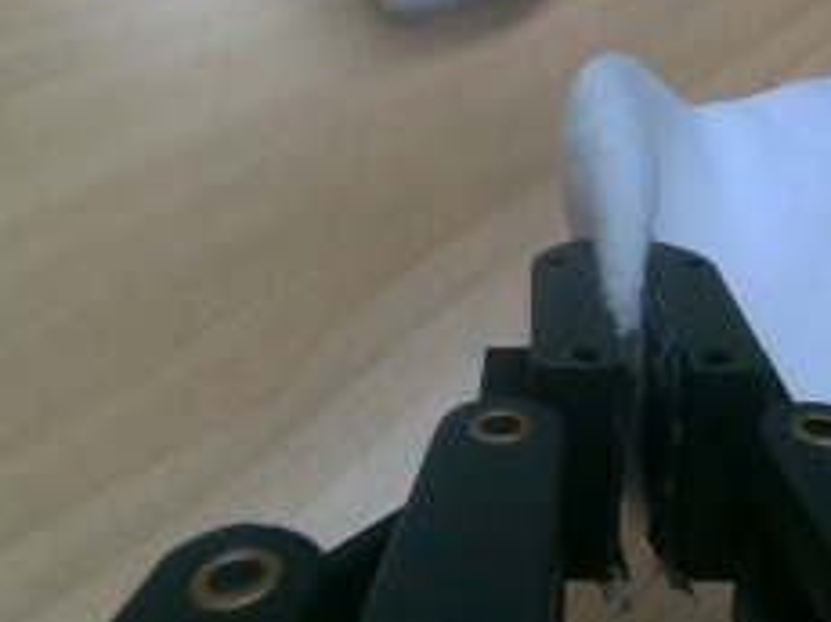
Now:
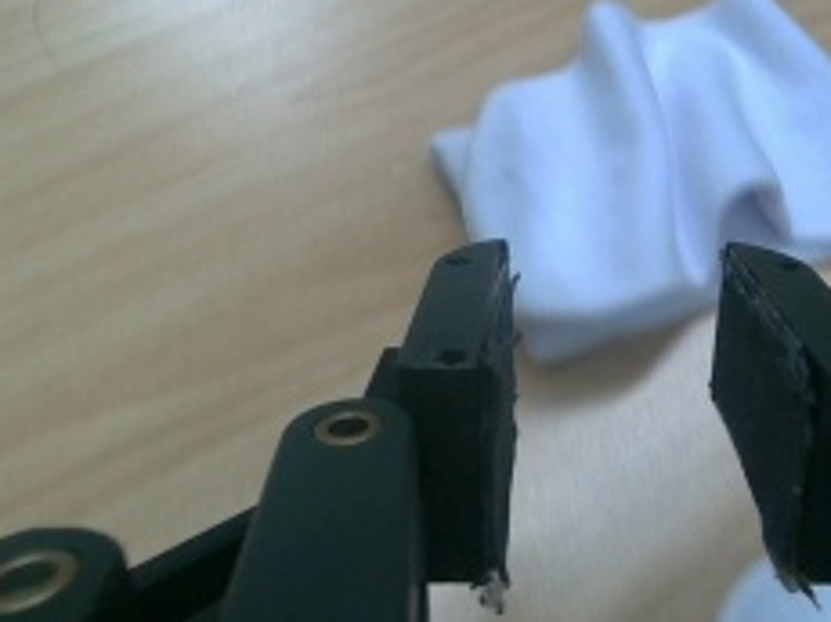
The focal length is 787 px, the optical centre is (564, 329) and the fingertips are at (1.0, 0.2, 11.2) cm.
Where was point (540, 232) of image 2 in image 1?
out of view
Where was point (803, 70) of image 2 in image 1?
out of view
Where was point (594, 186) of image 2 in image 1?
out of view
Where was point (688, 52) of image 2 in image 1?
out of view
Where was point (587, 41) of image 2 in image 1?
out of view
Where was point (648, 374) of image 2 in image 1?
[504, 31]
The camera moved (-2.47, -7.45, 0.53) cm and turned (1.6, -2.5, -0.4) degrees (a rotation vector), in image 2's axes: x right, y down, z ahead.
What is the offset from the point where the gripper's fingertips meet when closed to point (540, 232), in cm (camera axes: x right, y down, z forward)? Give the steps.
Same point in image 1: out of view, so can't triangulate
Estimated depth: about 17.3 cm
Right of the camera = (x - centre x) * depth / focal length = (540 - 564) * 17.3 / 787 = -0.5 cm
Down from the camera = (y - centre y) * depth / focal length = (232 - 329) * 17.3 / 787 = -2.1 cm
Offset = (right, down, depth) - fingertips = (-0.5, -2.1, 17.3) - (1.0, 0.2, 11.2) = (-1.5, -2.3, 6.1) cm
Is that point where the fingertips would close? no
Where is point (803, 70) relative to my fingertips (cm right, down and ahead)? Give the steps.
Same point in image 1: out of view, so can't triangulate
Estimated depth: about 21.0 cm
Right of the camera = (x - centre x) * depth / focal length = (803 - 564) * 21.0 / 787 = 6.4 cm
Down from the camera = (y - centre y) * depth / focal length = (70 - 329) * 21.0 / 787 = -6.9 cm
Offset = (right, down, depth) - fingertips = (6.4, -6.9, 21.0) - (1.0, 0.2, 11.2) = (5.4, -7.1, 9.8) cm
Is that point where the fingertips would close? no
